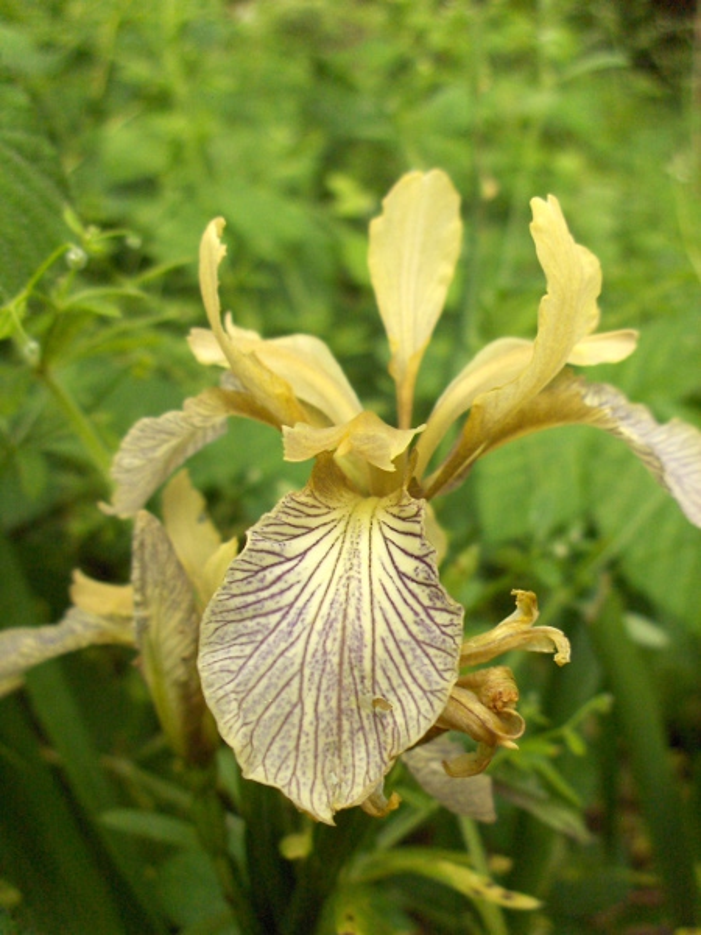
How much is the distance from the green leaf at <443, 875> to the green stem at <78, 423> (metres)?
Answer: ~0.069 m
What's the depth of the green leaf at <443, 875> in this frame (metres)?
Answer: ~0.157 m
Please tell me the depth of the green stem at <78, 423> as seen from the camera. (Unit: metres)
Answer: ~0.166 m
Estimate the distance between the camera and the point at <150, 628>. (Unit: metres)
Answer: ~0.144 m
